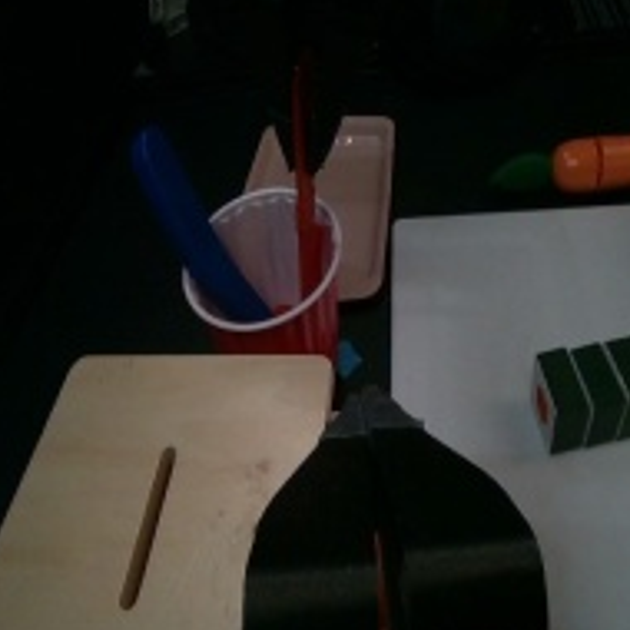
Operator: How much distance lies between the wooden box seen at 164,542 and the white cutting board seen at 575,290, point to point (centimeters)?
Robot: 34.6
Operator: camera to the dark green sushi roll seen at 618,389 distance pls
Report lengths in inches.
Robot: 11.8
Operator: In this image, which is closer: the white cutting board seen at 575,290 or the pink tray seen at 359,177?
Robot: white cutting board
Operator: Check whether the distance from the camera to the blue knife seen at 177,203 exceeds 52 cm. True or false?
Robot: False
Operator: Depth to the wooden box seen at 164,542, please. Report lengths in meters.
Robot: 0.217
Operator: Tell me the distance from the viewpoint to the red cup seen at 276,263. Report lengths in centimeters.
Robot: 38.4
